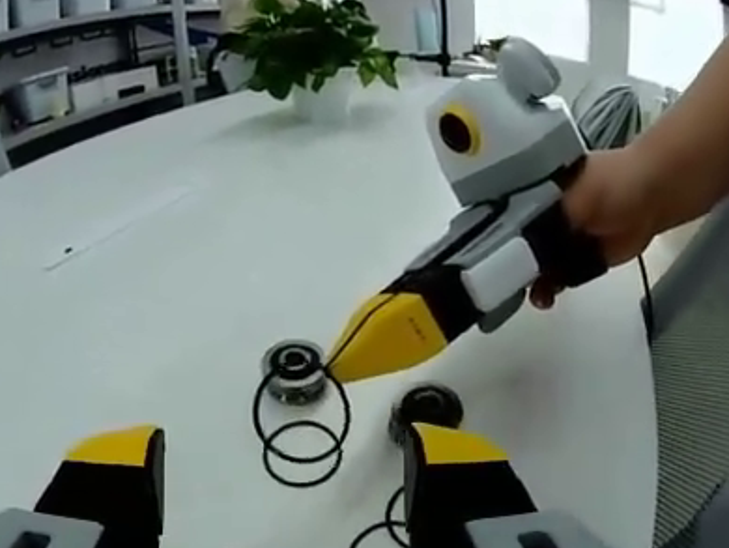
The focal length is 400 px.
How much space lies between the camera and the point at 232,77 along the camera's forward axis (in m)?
1.295

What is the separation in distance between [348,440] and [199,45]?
3143 millimetres

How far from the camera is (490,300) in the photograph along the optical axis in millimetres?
156

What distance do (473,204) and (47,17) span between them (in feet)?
7.306

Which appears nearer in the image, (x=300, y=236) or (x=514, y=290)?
(x=514, y=290)

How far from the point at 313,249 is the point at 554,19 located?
564.4 centimetres

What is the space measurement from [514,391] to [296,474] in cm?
15.0

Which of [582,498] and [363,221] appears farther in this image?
[363,221]

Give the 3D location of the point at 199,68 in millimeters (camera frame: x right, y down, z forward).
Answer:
(-1114, -1439, 2312)

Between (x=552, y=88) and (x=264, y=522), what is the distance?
265mm

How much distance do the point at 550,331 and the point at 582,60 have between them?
5.622m

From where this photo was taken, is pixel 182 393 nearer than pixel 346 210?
Yes

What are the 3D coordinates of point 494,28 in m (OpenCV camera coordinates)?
(1.910, -3.245, 4.443)

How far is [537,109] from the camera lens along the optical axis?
0.175 m

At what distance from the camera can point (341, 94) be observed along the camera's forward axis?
2.670ft

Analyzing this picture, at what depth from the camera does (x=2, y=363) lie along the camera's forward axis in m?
0.219

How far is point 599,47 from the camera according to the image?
13.130 feet

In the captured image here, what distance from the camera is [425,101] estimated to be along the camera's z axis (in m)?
1.099

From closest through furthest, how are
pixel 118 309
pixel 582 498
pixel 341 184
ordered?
pixel 582 498
pixel 118 309
pixel 341 184

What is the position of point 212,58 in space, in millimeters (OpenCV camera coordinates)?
(-603, -889, 1367)

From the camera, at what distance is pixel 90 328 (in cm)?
27.0

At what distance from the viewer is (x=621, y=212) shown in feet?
0.595

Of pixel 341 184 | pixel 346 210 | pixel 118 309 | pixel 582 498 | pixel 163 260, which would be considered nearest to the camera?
pixel 582 498
